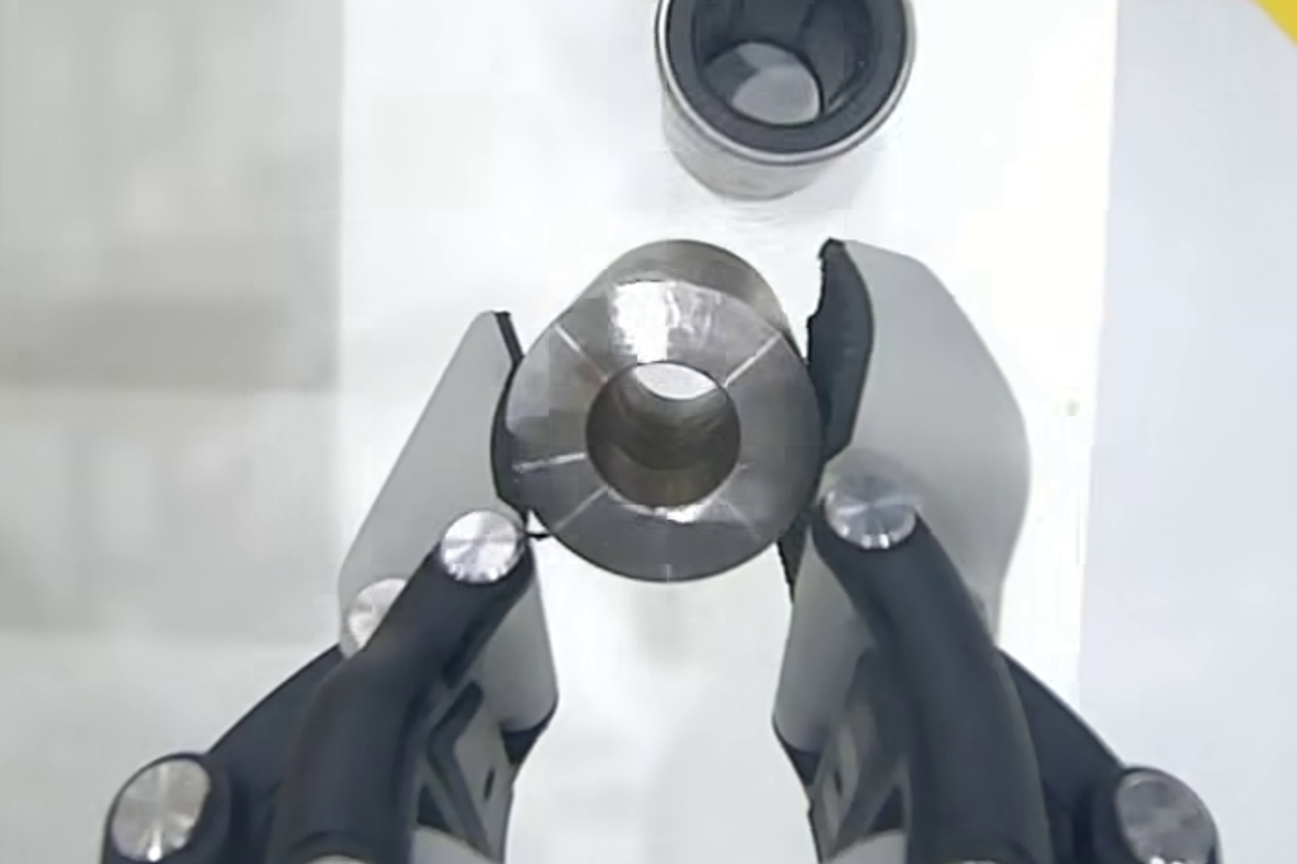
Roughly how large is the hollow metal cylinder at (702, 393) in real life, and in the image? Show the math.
True size ≈ 3.8 cm
Edge pixels: (556, 540), (782, 314)
Apparent size = √((782 − 556)² + (540 − 314)²) = 320 px
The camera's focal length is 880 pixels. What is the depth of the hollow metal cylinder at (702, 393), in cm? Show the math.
Depth = focal length × true size / apparent size = 880 × 3.8 / 320 = 10.4 cm
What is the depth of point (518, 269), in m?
0.25
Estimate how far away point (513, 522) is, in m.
0.09
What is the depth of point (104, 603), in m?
0.25
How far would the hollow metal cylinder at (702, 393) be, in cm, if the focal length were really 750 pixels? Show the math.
Depth = focal length × true size / apparent size = 750 × 3.8 / 320 = 8.9 cm
